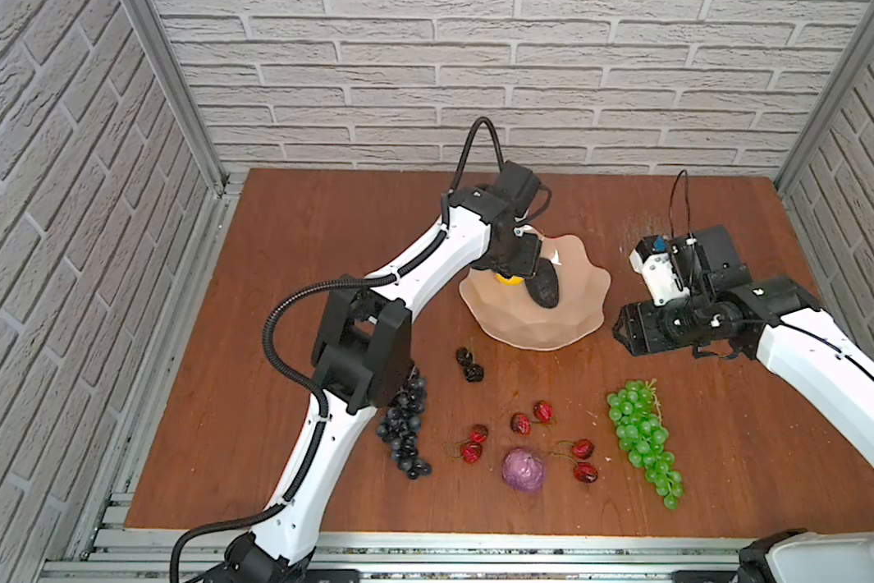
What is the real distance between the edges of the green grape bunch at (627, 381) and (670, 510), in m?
0.181
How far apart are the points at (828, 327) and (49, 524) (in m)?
0.959
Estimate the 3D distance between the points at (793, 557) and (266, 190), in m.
1.068
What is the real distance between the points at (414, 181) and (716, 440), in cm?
74.0
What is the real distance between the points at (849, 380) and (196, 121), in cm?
112.1
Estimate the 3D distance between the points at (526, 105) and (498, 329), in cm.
44.6
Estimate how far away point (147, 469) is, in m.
0.859
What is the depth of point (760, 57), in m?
1.069
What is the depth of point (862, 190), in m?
1.042
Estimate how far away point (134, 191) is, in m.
0.973
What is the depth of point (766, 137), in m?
1.207
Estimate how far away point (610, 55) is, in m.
1.066
